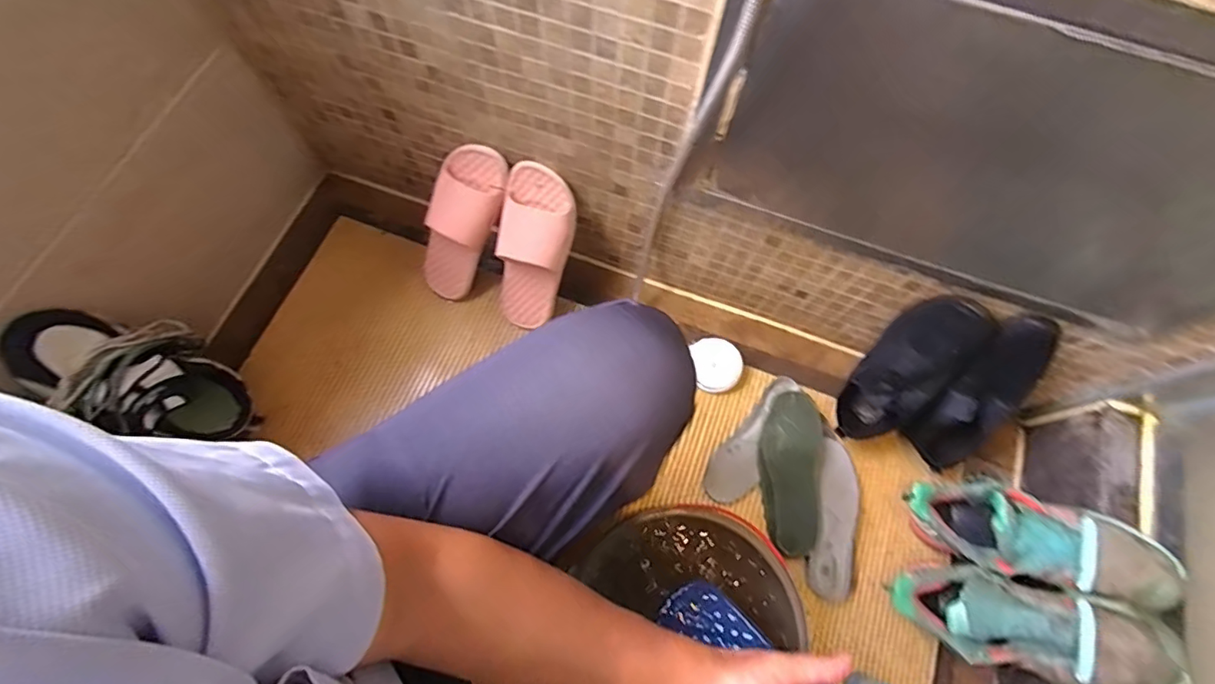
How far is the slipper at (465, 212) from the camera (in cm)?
81.9
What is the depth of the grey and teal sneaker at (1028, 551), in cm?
67.6
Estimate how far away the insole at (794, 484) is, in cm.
80.0
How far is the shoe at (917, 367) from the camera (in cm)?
74.5
